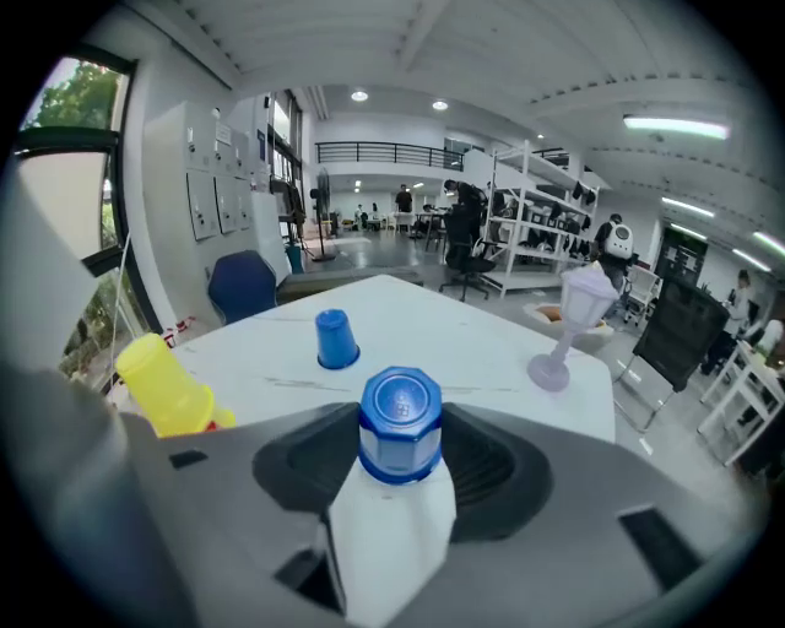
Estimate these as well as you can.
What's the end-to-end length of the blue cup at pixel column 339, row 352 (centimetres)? 9.2 cm.
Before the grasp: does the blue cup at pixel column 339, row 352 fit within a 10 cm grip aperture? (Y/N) Y.
